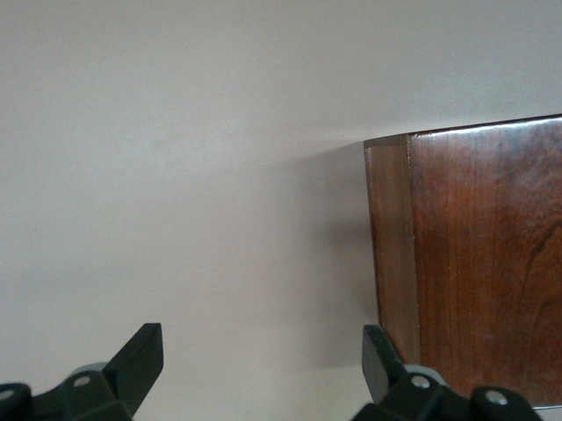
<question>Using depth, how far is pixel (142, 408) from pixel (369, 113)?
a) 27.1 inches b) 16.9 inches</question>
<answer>a) 27.1 inches</answer>
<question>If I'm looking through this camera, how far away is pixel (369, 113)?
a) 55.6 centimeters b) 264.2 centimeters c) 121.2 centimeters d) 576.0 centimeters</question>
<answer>a) 55.6 centimeters</answer>
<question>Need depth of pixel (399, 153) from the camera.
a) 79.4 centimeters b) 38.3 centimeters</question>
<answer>b) 38.3 centimeters</answer>
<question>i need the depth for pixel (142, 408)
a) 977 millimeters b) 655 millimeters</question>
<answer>b) 655 millimeters</answer>
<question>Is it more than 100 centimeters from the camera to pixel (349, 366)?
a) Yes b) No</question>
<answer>b) No</answer>
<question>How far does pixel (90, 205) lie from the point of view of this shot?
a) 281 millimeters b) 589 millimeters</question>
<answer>b) 589 millimeters</answer>
